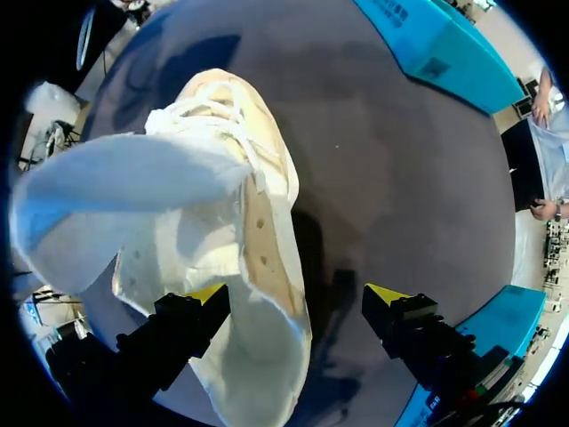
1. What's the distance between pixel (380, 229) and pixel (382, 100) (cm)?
16
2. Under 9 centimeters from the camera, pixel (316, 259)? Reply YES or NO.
NO.
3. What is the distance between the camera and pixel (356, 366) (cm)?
17
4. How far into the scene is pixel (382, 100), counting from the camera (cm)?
19
